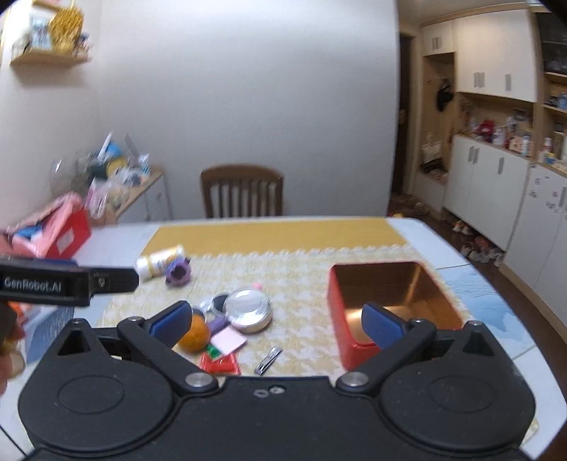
proximity winner pixel [62, 317] vs pixel [165, 161]: pixel [62, 317]
pixel [430, 130] observed depth: 2.64 meters
pixel [360, 353] distance to camera: 0.30 meters
